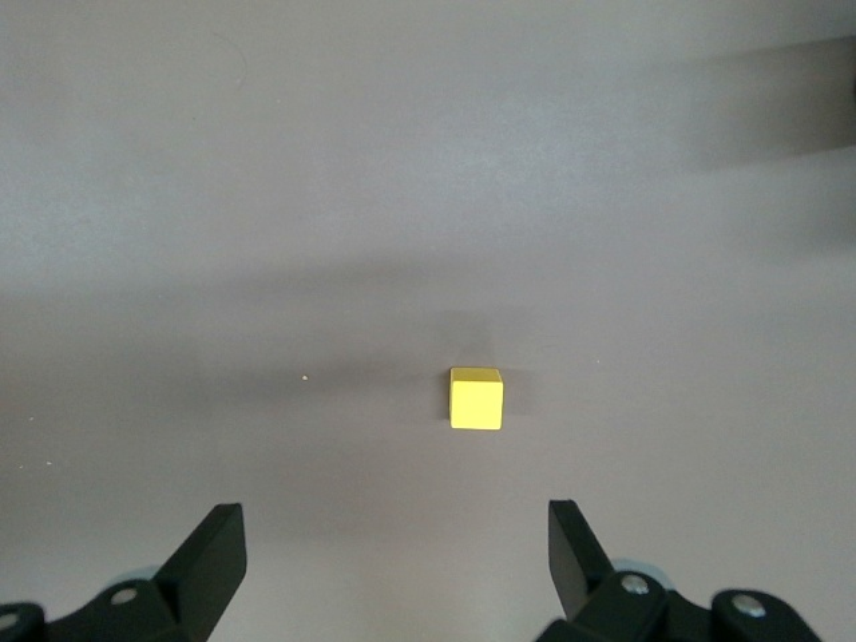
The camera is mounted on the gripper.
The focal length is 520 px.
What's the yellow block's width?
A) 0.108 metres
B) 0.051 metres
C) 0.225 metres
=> B)
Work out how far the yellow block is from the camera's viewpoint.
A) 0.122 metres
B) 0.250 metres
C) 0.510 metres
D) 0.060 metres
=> C)
